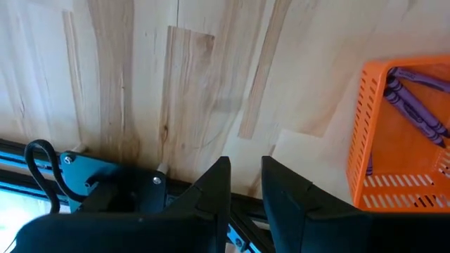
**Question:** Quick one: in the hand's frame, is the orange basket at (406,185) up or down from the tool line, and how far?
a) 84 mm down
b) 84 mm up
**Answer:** a)

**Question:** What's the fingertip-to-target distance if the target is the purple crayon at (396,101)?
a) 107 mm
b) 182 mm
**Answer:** b)

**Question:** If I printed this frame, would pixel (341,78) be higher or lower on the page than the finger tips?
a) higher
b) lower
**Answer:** a)

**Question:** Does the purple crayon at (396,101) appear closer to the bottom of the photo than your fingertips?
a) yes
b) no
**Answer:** b)

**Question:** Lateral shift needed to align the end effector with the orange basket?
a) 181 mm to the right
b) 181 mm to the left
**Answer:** a)

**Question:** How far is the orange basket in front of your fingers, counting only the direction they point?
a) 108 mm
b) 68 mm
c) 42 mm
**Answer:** a)

